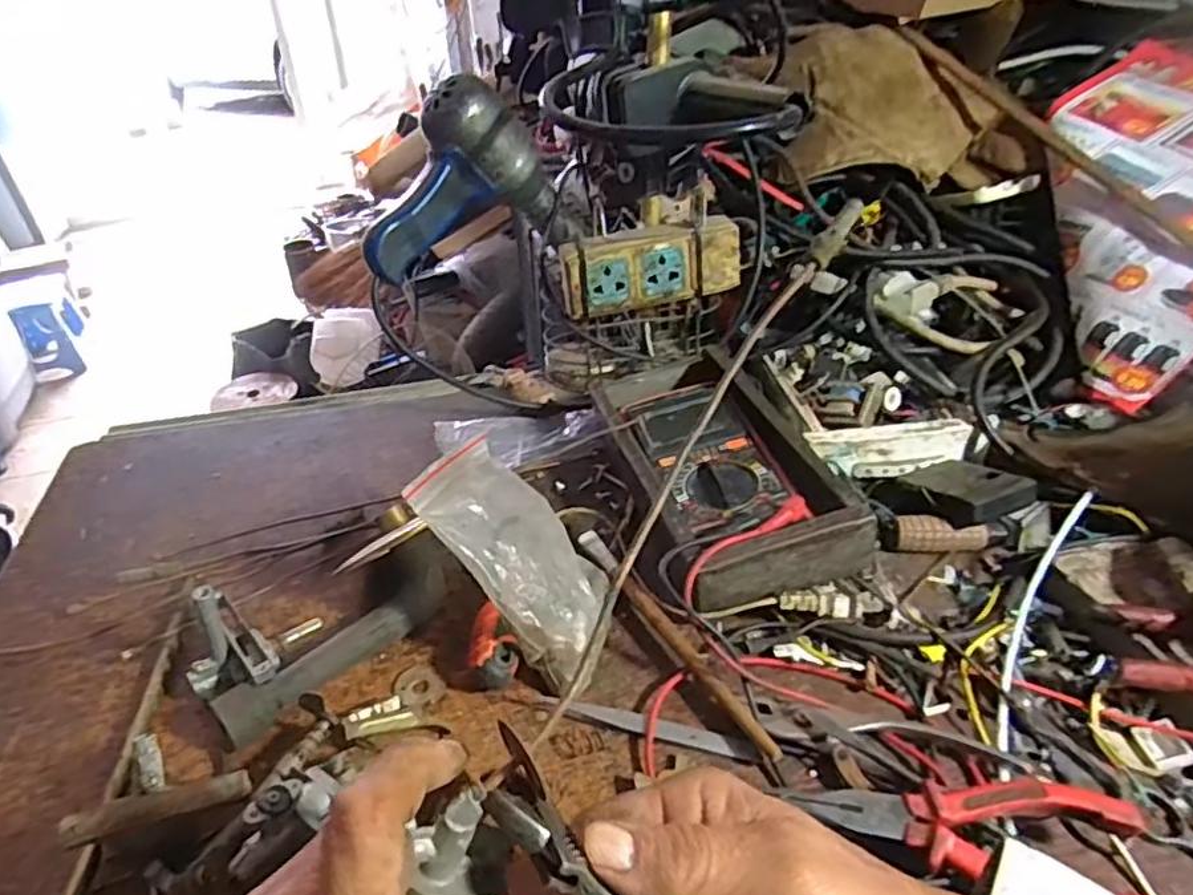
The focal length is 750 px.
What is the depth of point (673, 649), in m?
0.421
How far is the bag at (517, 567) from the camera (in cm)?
42.8
